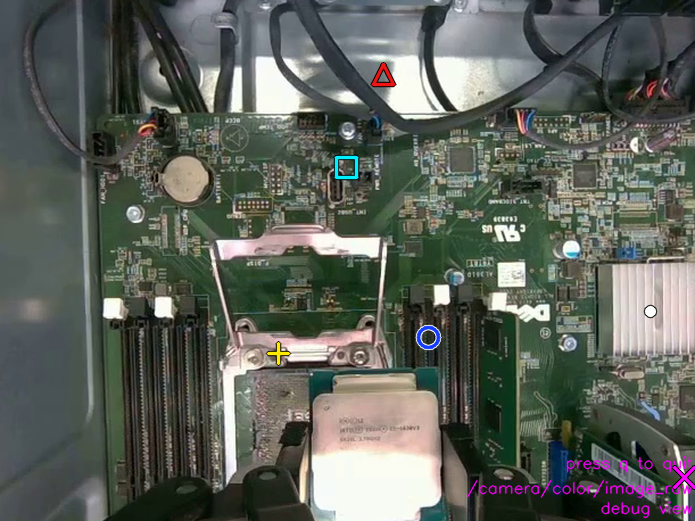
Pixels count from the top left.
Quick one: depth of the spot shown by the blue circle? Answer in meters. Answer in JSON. {"result_m": 0.201}
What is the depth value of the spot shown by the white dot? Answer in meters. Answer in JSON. {"result_m": 0.198}
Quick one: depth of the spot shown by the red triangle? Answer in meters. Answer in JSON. {"result_m": 0.216}
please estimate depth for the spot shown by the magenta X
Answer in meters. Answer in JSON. {"result_m": 0.139}
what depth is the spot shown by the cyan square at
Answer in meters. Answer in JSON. {"result_m": 0.202}
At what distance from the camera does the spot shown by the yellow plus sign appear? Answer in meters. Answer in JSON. {"result_m": 0.192}
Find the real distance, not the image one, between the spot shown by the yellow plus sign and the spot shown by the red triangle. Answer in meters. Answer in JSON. {"result_m": 0.139}
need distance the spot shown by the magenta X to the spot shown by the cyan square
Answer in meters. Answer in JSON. {"result_m": 0.165}
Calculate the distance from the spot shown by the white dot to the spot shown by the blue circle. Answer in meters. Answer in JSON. {"result_m": 0.100}
